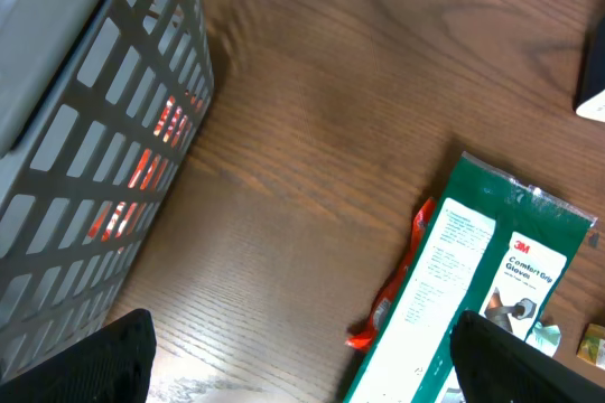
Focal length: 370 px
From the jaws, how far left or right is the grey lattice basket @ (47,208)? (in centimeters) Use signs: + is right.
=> -10.4
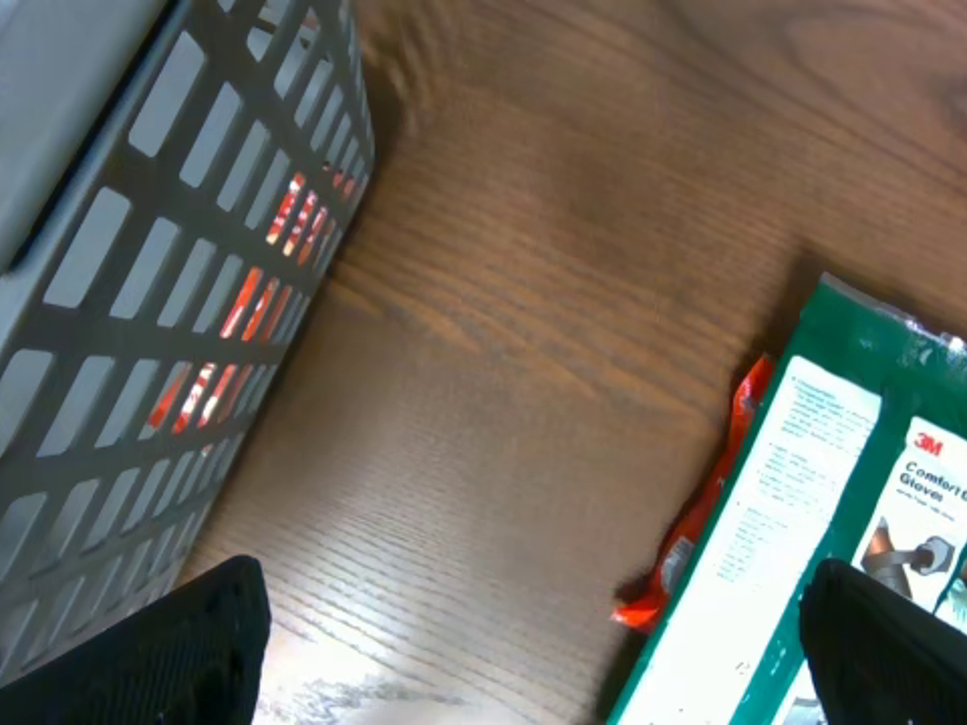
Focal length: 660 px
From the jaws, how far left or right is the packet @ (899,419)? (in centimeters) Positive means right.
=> +18.7
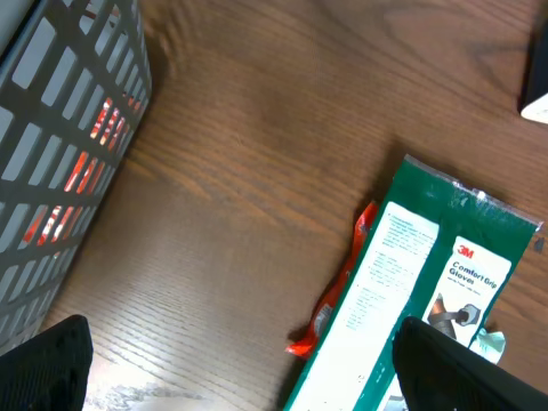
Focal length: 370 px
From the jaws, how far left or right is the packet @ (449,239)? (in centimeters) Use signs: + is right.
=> +18.7
